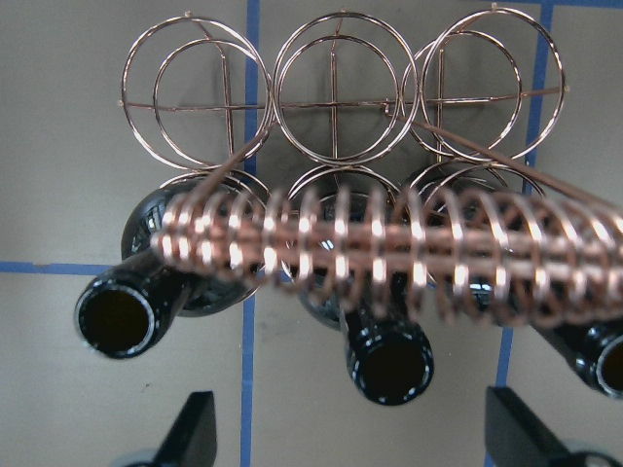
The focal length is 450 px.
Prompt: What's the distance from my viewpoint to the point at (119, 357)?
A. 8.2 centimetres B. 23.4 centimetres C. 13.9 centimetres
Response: C

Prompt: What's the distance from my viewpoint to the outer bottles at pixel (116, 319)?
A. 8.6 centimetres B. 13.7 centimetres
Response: B

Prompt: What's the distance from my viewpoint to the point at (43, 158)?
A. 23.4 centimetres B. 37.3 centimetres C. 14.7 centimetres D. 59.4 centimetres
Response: B

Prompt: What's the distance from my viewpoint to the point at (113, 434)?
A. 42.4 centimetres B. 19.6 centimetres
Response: A

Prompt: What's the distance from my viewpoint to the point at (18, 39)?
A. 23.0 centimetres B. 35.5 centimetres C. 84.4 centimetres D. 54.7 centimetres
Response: B

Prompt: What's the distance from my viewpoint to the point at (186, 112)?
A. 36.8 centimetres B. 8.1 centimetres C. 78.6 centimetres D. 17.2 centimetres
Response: A

